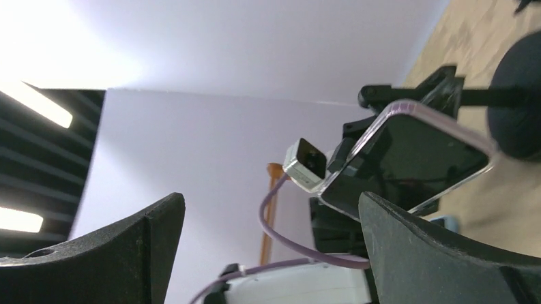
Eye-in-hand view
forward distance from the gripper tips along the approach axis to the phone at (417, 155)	50 millimetres
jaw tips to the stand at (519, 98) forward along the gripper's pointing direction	118 millimetres
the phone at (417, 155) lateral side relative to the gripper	right
